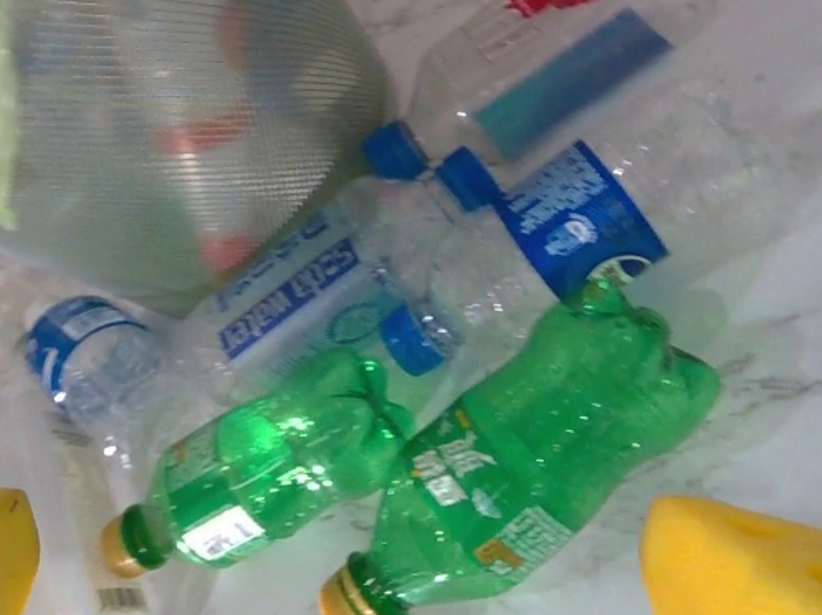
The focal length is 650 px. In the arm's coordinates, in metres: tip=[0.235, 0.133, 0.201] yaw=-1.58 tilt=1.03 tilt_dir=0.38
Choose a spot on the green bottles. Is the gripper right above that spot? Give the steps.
Green bottles: pixel (270, 471)
Spot straight below the gripper: (618, 582)
Error right in the picture ≈ -0.114 m
Error up in the picture ≈ 0.041 m
Picture right, in the arm's axes = (cos(yaw), sin(yaw)) = (cos(-1.58), sin(-1.58)) = (-0.009, -1.000)
Picture up, in the arm's axes = (-sin(yaw), cos(yaw)) = (1.000, -0.009)
Move = error right × picture right + error up × picture up = -0.114 × (-0.009, -1.000) + 0.041 × (1.000, -0.009) = (0.042, 0.114) m
New position = tip + move = (0.235, 0.133) + (0.042, 0.114) = (0.277, 0.247) m
Length of the move = √(0.042² + 0.114²) = 0.121 m
Lined up (within 0.02 m)? 0.121 ≥ 0.02, so no
